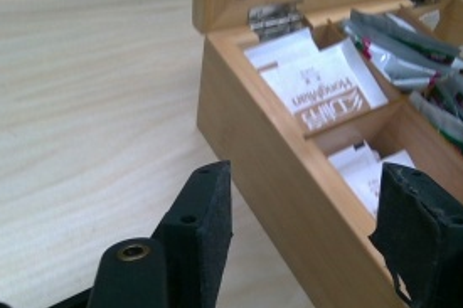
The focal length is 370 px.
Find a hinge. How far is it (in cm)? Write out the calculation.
Pixel: (275, 17)
Edges: (272, 3), (279, 34)
Size in the image = √((279 − 272)² + (34 − 3)²) = 32 px
Real size ≈ 1.8 cm
Distance from the camera = focal length × real size / size in the image = 370 × 1.8 / 32 = 20.8 cm
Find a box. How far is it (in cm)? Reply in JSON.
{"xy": [317, 221], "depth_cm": 16.7}
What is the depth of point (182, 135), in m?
0.244
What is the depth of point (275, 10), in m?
0.210
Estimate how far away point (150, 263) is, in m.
0.067
